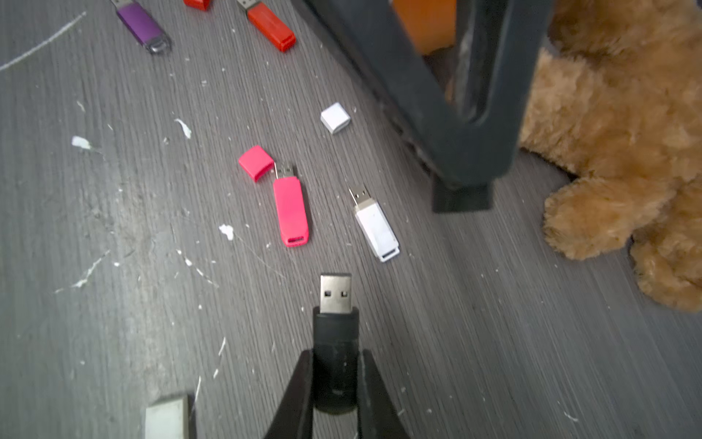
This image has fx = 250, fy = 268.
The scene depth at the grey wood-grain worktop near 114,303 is 14.1 cm.
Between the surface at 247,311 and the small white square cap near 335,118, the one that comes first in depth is the surface at 247,311.
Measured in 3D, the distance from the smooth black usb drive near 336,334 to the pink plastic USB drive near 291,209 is 9.4 cm.
